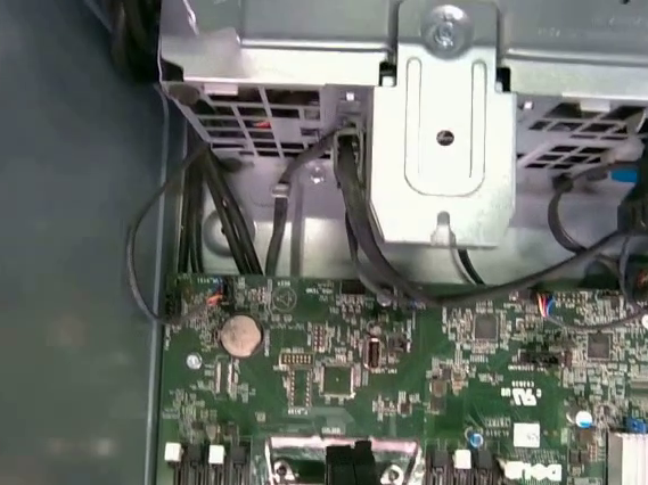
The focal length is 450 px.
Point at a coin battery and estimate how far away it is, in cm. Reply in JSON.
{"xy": [240, 334], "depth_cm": 22.2}
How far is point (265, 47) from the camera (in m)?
0.151
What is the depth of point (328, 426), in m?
0.226
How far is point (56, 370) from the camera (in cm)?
13.8
